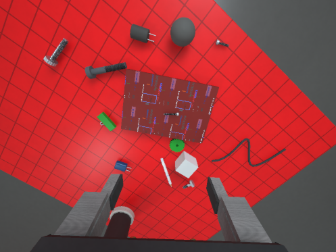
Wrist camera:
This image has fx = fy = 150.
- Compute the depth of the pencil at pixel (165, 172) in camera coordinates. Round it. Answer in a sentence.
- Measured from the camera, the pencil at pixel (165, 172) is 50 cm away.
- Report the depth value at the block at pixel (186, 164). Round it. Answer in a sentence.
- Relative to the camera, the block at pixel (186, 164) sits at a depth of 44 cm.
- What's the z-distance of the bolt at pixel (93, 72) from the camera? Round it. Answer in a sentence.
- Looking through the camera, the bolt at pixel (93, 72) is about 38 cm away.
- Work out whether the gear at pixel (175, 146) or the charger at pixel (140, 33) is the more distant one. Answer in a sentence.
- In this photo, of the gear at pixel (175, 146) and the charger at pixel (140, 33), the more distant one is the gear.
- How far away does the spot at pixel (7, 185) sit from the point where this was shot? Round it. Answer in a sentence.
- From the look of it, the spot at pixel (7, 185) is 175 cm from the camera.
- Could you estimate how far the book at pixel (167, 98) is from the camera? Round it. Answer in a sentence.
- From the viewpoint of this photo, the book at pixel (167, 98) is 40 cm away.
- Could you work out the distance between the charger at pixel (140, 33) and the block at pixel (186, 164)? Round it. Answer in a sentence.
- The block at pixel (186, 164) lies at a distance from the charger at pixel (140, 33) of about 36 cm.
